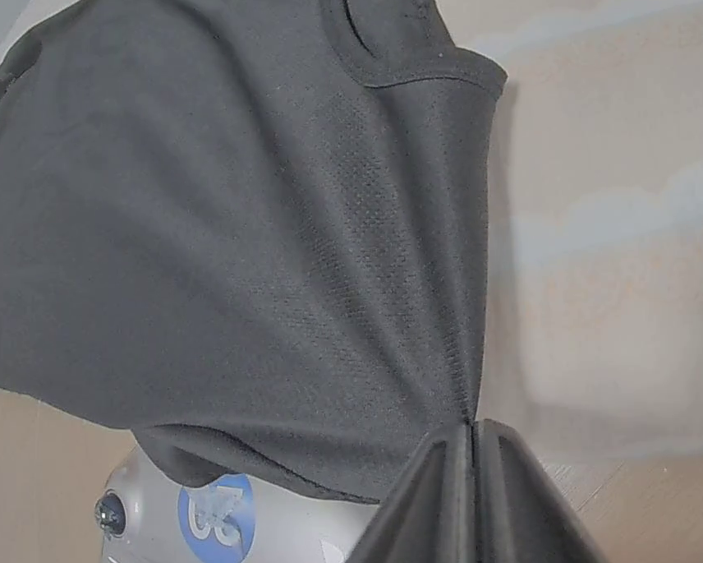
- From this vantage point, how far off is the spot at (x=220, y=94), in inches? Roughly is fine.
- 7 inches
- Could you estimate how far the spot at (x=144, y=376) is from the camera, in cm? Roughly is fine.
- 19 centimetres
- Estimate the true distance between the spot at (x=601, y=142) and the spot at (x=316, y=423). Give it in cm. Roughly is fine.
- 12 centimetres
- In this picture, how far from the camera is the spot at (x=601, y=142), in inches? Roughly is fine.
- 4 inches
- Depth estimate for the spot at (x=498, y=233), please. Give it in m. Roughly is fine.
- 0.12 metres
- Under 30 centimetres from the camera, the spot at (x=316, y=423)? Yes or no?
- yes
